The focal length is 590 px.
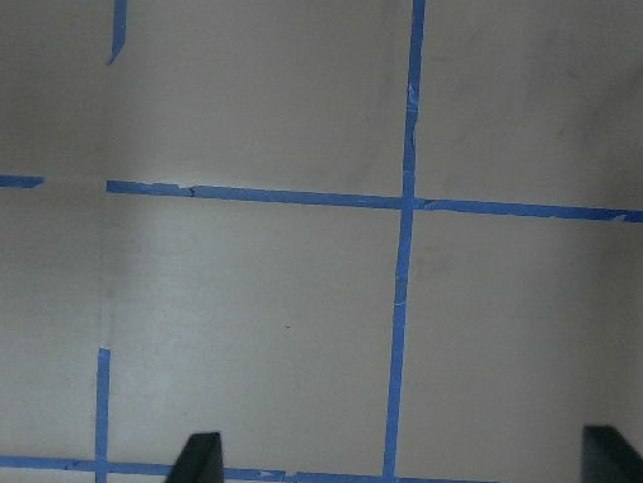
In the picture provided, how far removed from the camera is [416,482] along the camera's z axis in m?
0.507

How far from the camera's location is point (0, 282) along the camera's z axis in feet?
1.673

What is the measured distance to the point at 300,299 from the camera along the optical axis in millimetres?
498

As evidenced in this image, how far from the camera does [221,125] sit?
489 mm

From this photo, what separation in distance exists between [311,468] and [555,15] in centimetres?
43.2

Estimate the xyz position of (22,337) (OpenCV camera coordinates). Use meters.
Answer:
(-0.251, 0.081, 0.513)

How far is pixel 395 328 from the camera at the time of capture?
0.496 meters

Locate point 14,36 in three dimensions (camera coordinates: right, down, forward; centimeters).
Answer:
(-25.1, -16.8, 49.1)

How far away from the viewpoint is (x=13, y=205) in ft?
1.652

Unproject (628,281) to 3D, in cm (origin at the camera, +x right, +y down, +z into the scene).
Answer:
(25.9, 3.4, 48.2)

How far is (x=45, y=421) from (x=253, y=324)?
0.644 feet

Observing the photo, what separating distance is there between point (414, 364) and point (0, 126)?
1.303ft

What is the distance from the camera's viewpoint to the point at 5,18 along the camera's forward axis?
0.490 meters

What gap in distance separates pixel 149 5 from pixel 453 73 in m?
0.254

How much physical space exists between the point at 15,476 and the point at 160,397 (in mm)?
143

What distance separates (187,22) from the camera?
48.3 centimetres

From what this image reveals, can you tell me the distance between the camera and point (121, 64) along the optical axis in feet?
1.603

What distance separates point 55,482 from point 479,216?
42.7cm
